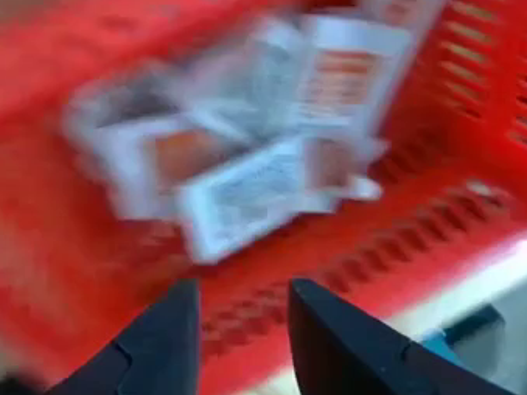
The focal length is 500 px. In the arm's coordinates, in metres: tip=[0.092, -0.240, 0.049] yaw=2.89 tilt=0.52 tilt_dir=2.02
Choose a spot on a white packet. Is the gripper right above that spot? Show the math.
White packet: at (240, 201)
Spot straight below the gripper: (178, 172)
Error right in the picture ≈ 0.018 m
Error up in the picture ≈ -0.013 m
Picture right, in the arm's axes = (cos(yaw), sin(yaw)) = (cos(2.89), sin(2.89)) = (-0.969, 0.249)
Picture up, in the arm's axes = (-sin(yaw), cos(yaw)) = (-0.249, -0.969)
Move = error right × picture right + error up × picture up = 0.018 × (-0.969, 0.249) + (-0.013) × (-0.249, -0.969) = (-0.014, 0.017) m
Goal = tip + move = (0.092, -0.240) + (-0.014, 0.017) = (0.078, -0.223) m
Length of the move = √((-0.014)² + 0.017²) = 0.022 m
Lined up (within 0.02 m)? 0.022 ≥ 0.02, so no
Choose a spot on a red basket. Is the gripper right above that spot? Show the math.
Red basket: at (22, 202)
Spot straight below the gripper: (178, 172)
Error right in the picture ≈ -0.044 m
Error up in the picture ≈ -0.007 m
Picture right, in the arm's axes = (cos(yaw), sin(yaw)) = (cos(2.89), sin(2.89)) = (-0.969, 0.249)
Picture up, in the arm's axes = (-sin(yaw), cos(yaw)) = (-0.249, -0.969)
Move = error right × picture right + error up × picture up = -0.044 × (-0.969, 0.249) + (-0.007) × (-0.249, -0.969) = (0.044, -0.004) m
Goal = tip + move = (0.092, -0.240) + (0.044, -0.004) = (0.136, -0.244) m
Length of the move = √(0.044² + (-0.004)²) = 0.044 m
Lined up (within 0.02 m)? 0.044 ≥ 0.02, so no
